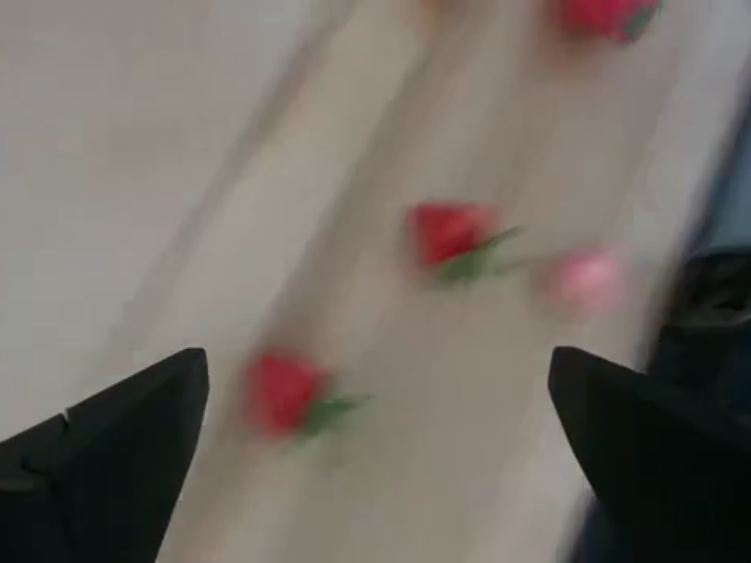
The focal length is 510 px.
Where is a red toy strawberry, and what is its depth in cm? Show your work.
Location: (296, 407)
Edges: (250, 369), (329, 425)
Span in pixels = sqrt((329 - 250)^2 + (425 - 369)^2) = 97 px
Real span: about 3.9 cm
Depth = focal length * real span / span in pixels = 510 * 3.9 / 97 = 20.5 cm
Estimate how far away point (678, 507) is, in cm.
7.3
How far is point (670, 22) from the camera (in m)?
0.29
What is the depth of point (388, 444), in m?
0.22
